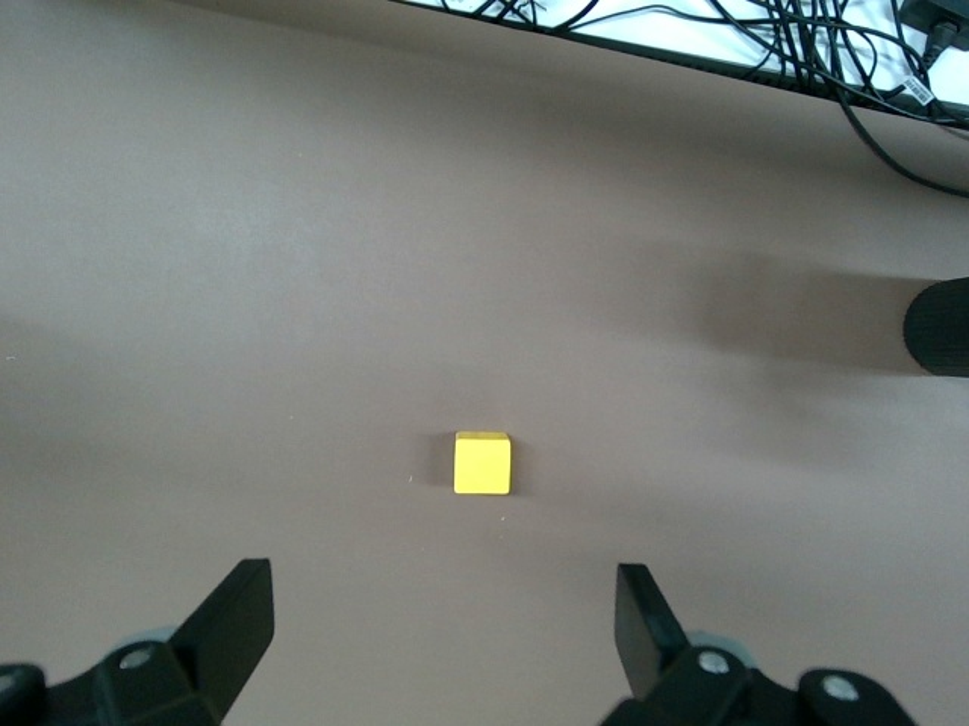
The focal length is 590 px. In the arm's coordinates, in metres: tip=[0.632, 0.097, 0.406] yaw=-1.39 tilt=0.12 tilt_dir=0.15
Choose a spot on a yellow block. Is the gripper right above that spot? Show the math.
Yellow block: at (482, 452)
Where the gripper would land: (472, 427)
Gap right in the image ~ 0.010 m
Gap up in the image ~ -0.018 m
Image right, in the arm's axes = (cos(yaw), sin(yaw)) = (cos(-1.39), sin(-1.39)) = (0.180, -0.984)
Image up, in the arm's axes = (-sin(yaw), cos(yaw)) = (0.984, 0.180)
Move = gap right * image right + gap up * image up = 0.010 * (0.180, -0.984) + (-0.018) * (0.984, 0.180) = (-0.016, -0.013) m
Target = tip + move = (0.632, 0.097) + (-0.016, -0.013) = (0.616, 0.084) m
Distance to move = sqrt((-0.016)**2 + (-0.013)**2) = 0.021 m
Lined up (within 0.02 m)? 0.021 >= 0.02, so no
